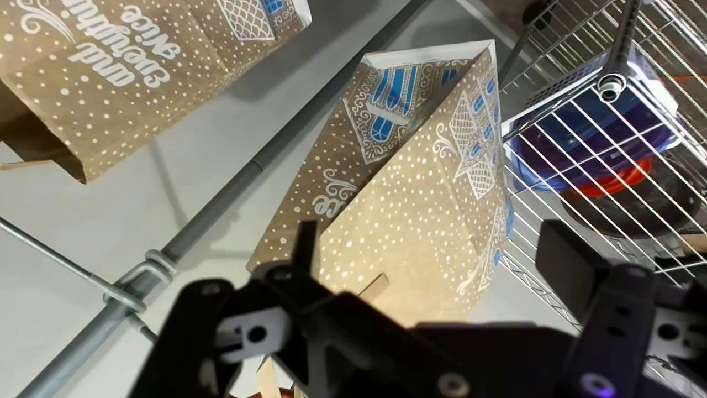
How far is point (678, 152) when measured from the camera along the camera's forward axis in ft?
2.484

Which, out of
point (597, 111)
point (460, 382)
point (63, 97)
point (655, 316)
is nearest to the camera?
point (460, 382)

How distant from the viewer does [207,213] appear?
0.596m

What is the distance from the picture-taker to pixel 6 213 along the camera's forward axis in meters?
0.611

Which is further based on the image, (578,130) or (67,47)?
(578,130)

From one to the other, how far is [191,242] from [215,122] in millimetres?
339

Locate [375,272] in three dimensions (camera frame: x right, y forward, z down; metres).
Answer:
(0.019, 0.385, 0.069)

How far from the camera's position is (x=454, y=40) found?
130.1cm

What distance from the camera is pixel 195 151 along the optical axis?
2.551 ft

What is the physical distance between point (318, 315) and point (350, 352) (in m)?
0.012

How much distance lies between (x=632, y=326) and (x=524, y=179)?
2.770 feet

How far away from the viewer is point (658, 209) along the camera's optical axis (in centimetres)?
84.2

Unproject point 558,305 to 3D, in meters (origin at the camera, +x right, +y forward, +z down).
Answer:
(0.446, 0.893, 0.233)

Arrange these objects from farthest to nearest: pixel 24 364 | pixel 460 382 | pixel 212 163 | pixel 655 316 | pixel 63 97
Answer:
pixel 212 163 > pixel 24 364 > pixel 63 97 > pixel 655 316 > pixel 460 382

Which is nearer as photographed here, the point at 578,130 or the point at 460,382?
the point at 460,382

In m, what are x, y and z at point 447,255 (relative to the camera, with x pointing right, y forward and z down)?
(0.102, 0.452, 0.061)

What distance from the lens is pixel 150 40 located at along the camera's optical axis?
39.5cm

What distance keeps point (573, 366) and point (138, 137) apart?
1.337 ft

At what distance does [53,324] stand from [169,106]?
41.8 cm

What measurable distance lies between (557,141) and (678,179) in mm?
254

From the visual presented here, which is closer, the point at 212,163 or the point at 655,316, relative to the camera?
the point at 655,316

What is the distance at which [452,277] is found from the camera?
466 millimetres

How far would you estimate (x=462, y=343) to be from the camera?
91 millimetres
